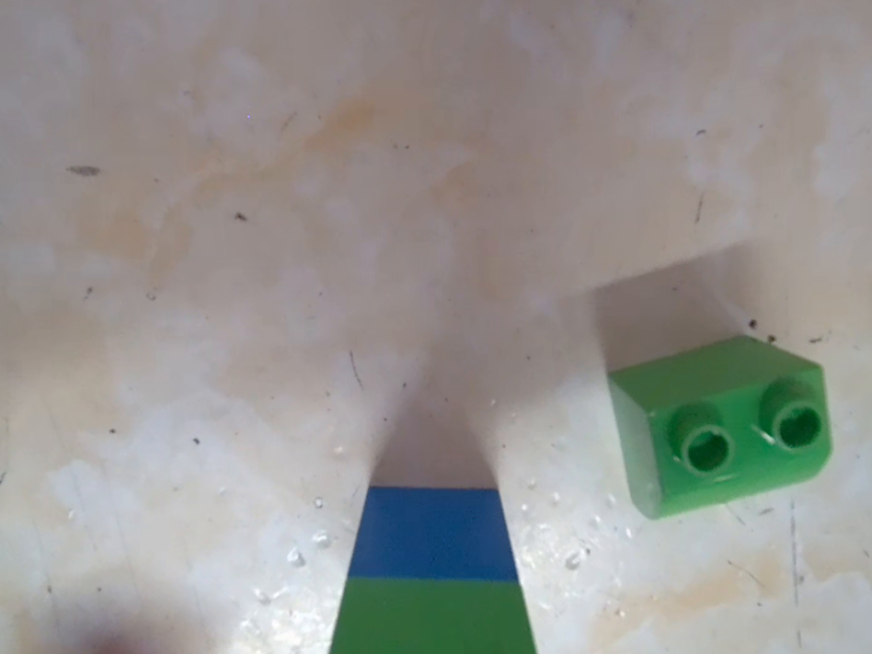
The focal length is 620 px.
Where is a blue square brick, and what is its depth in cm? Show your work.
Location: (432, 532)
Endpoints: (358, 531), (508, 536)
Span in pixels = √((508 - 358)² + (536 - 531)²) = 150 px
Physical span ≈ 3.0 cm
Depth = focal length × physical span / span in pixels = 620 × 3.0 / 150 = 12.4 cm
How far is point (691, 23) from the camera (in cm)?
12.3
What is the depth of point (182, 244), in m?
0.136
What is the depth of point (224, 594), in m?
0.156
